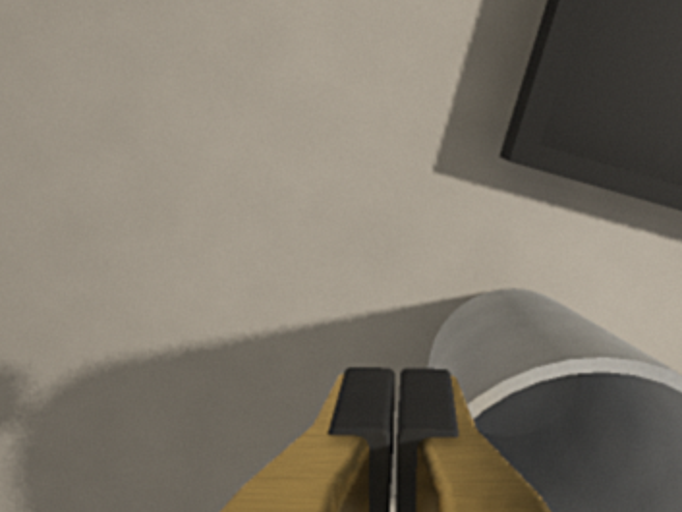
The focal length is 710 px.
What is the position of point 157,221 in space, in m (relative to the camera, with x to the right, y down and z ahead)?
(-0.058, -0.011, 0.235)

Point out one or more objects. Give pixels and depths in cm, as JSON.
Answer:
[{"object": "cup", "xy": [605, 433], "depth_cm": 21.1}]

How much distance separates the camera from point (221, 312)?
0.24 meters

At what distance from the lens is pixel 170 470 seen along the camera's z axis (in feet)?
0.83

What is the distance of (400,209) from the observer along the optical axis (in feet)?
0.75

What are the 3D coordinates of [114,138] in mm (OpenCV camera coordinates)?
(-69, -36, 230)

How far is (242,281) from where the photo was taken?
0.24 meters

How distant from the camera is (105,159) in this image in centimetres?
23.2

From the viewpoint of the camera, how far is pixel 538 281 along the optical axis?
0.23 m

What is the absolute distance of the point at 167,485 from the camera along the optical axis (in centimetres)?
25.6

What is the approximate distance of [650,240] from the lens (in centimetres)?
22.7
